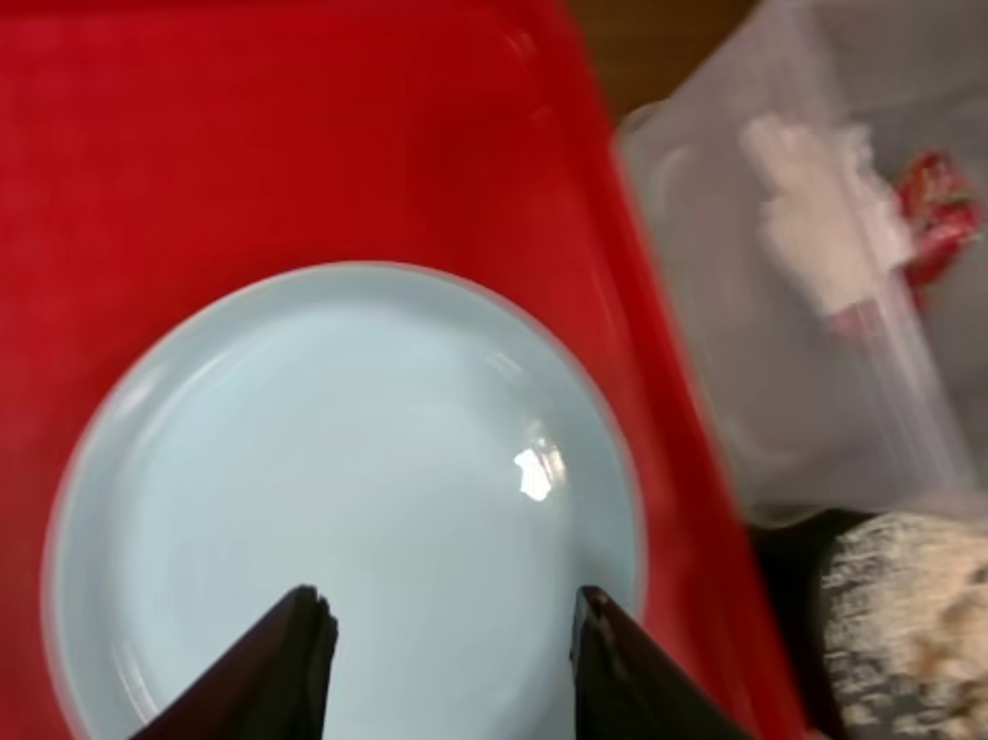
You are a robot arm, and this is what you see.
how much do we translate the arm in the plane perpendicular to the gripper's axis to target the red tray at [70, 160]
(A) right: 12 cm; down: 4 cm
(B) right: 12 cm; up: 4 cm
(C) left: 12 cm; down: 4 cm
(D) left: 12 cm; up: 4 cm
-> (D)
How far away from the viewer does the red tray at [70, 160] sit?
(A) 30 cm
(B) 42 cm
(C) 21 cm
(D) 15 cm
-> (C)
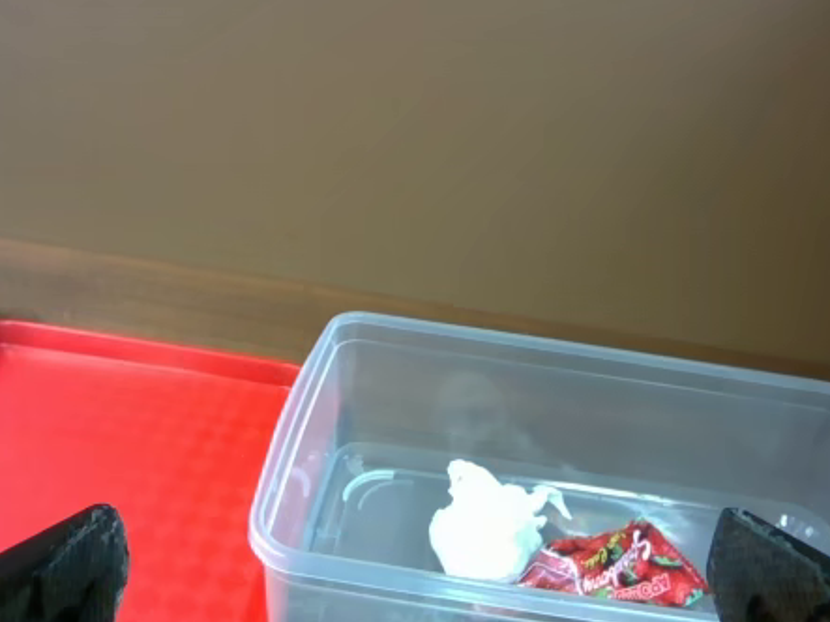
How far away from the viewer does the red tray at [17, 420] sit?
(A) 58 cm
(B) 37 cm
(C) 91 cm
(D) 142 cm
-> (B)
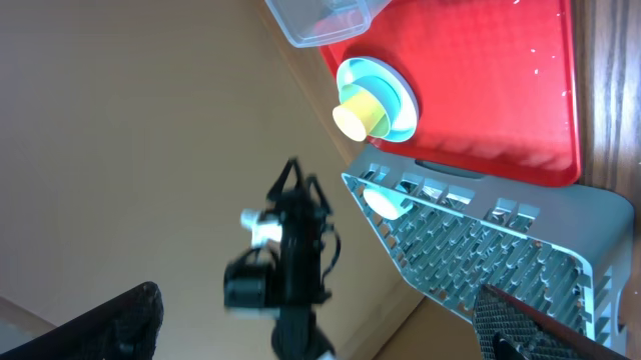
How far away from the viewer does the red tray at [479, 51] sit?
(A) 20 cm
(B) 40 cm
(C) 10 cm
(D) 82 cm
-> (B)
